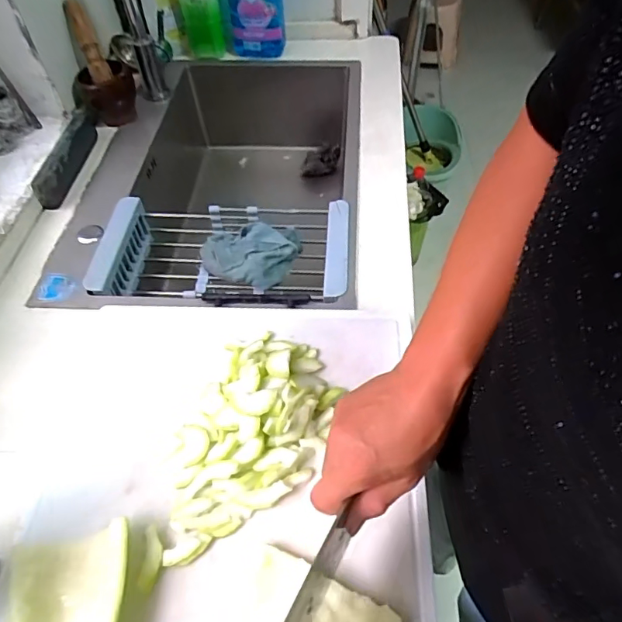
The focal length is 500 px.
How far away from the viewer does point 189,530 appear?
47.2cm

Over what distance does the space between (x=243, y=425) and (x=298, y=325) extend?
152 millimetres

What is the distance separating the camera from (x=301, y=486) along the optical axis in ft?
1.639

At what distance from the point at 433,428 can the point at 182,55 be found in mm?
994

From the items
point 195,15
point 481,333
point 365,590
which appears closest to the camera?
point 481,333

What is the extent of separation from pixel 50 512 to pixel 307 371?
0.951ft

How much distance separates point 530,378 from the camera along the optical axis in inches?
10.13

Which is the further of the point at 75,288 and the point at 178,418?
the point at 75,288

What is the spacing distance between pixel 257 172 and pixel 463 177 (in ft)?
2.770

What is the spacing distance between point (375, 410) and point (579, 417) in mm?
153

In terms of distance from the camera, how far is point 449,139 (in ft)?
5.764

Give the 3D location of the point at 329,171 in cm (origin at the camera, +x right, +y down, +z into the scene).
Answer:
(4.0, -30.5, 109.6)

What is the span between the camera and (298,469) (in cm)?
50.4

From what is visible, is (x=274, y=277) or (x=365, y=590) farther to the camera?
(x=274, y=277)

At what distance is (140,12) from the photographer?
38.65 inches

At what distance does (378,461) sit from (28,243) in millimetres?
638

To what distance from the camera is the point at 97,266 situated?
71.1 centimetres

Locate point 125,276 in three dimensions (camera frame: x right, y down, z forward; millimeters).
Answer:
(-283, -53, 768)

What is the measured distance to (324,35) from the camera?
3.523ft

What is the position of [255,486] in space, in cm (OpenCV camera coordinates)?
(-5.4, 17.0, 48.5)

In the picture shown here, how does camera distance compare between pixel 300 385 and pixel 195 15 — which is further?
pixel 195 15

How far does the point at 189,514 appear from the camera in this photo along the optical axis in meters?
0.478

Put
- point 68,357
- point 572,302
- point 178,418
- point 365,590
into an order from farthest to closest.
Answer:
point 68,357, point 178,418, point 365,590, point 572,302
